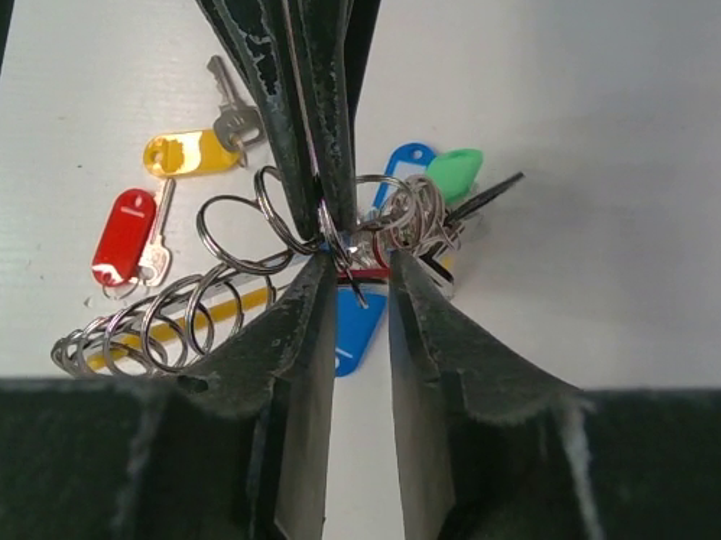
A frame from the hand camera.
Q: After spinning the image half a turn, is the red tag near (x=132, y=215) on the right-hand side?
A: yes
Q: Would the green tag near (x=455, y=165) have to move rightward in the image to sit directly above or below the yellow-tagged key near (x=182, y=153)?
A: no
Q: Starting at the blue tag near (x=357, y=316) and applying the offset to the red tag near (x=132, y=215) twice, on which side of the red tag near (x=132, y=215) do you land, right or left?
A: left
Q: If a pointer landed on the blue tag near (x=357, y=316) when it was meant for the yellow-tagged key near (x=182, y=153), which direction would correct it, right or left?
A: left
